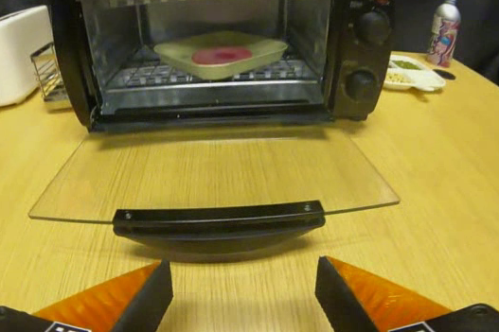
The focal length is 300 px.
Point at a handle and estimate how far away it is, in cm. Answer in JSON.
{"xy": [258, 219], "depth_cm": 16.8}
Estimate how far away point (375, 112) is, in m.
0.354
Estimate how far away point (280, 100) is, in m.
0.302
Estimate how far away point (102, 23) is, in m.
0.275
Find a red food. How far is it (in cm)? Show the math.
Position in the image: (220, 54)
Opposite edges: (191, 56), (252, 54)
Apparent size = √((252 - 191)² + (56 - 54)²) = 61 px
Physical size ≈ 7.1 cm
Distance = focal length · physical size / apparent size = 300 · 7.1 / 61 = 34.9 cm
